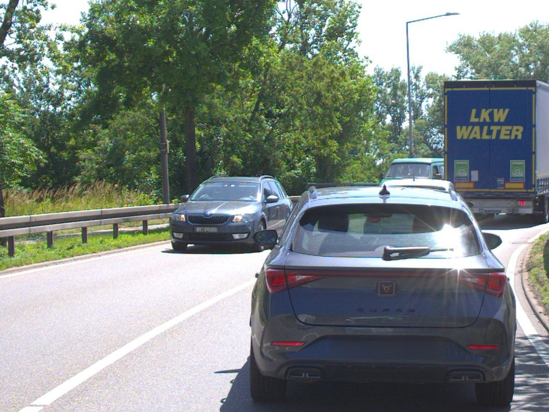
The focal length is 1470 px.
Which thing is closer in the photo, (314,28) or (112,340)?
(112,340)

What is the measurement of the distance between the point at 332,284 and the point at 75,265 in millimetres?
15149

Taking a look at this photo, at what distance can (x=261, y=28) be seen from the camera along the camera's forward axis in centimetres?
3792

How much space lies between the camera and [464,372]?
8.53 metres

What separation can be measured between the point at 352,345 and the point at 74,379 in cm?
302

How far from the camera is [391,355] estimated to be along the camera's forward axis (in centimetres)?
867

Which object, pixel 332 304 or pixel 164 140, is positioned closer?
pixel 332 304

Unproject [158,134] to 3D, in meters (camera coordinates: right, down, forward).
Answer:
(-4.26, -2.60, 54.07)

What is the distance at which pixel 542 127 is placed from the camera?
3941 centimetres

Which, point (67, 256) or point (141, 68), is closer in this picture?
point (67, 256)

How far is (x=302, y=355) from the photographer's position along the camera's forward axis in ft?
28.4

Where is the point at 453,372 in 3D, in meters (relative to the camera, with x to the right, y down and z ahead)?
(1.03, 0.95, 8.43)

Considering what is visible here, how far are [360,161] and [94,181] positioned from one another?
1168cm

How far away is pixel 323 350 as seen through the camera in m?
8.59

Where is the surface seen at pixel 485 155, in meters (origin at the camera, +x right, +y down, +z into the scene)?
(5.80, -1.39, 40.24)

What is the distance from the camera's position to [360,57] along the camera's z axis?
60141mm

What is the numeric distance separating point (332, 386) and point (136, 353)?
415 cm

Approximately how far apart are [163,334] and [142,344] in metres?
0.86

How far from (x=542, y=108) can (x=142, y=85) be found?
10.8 metres

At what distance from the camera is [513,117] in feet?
131

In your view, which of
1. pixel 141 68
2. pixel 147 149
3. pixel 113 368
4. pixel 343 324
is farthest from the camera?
pixel 147 149

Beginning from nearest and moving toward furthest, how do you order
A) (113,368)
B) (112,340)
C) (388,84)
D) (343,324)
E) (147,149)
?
(343,324) → (113,368) → (112,340) → (147,149) → (388,84)

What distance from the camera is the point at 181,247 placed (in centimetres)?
2902
